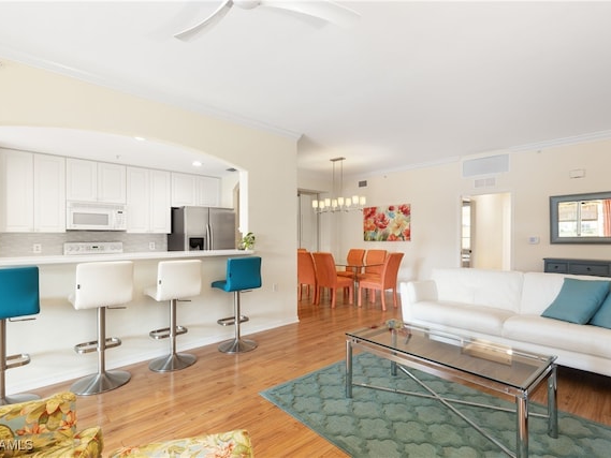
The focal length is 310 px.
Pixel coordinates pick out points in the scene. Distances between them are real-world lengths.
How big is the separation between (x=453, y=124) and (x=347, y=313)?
3119mm

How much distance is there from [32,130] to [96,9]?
2658 mm

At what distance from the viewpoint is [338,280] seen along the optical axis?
218 inches

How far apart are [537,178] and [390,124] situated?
2745 millimetres

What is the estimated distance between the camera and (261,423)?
2.11 meters

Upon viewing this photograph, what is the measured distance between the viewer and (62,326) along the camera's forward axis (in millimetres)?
2714

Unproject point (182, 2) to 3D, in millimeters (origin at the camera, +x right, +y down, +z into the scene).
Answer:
(-777, -1426, 1964)

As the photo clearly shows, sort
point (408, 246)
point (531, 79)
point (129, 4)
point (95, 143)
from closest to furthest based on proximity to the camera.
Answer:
point (129, 4), point (531, 79), point (95, 143), point (408, 246)

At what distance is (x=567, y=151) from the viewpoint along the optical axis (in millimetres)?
4750

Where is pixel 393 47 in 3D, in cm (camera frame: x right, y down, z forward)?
(68, -141, 244)

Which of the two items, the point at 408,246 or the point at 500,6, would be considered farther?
the point at 408,246

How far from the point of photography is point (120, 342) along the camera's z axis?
108 inches

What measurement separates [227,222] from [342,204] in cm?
234

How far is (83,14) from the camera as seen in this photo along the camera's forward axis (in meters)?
2.04

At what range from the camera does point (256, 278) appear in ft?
11.6

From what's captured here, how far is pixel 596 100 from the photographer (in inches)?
135

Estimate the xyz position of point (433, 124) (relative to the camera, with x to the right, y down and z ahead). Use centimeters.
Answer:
(170, -139, 419)

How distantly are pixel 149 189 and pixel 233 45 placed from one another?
412 centimetres

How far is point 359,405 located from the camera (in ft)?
7.55

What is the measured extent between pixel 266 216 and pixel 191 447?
3.15 metres

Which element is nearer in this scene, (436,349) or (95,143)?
(436,349)

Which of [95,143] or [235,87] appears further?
[95,143]

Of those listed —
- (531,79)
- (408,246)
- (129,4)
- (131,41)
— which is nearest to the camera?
(129,4)
